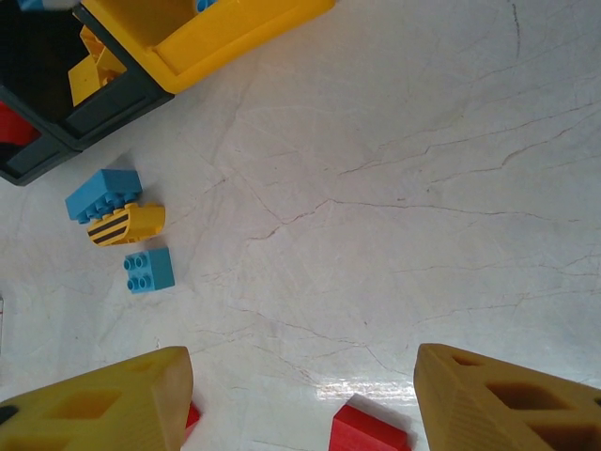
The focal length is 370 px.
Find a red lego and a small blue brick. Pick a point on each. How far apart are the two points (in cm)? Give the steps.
Red lego: at (358, 431), depth ~ 19.9 cm
Small blue brick: at (148, 268), depth ~ 28.1 cm
Offset in the image plane ~ 16.7 cm
Depth offset = 28.1 - 19.9 = 8.2 cm
Straight-line distance = sqrt(offset in the image plane**2 + depth offset**2) = sqrt(16.7**2 + 8.2**2) = 18.6 cm
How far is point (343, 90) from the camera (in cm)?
20.5
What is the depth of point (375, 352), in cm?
20.7
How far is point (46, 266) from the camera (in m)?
0.412
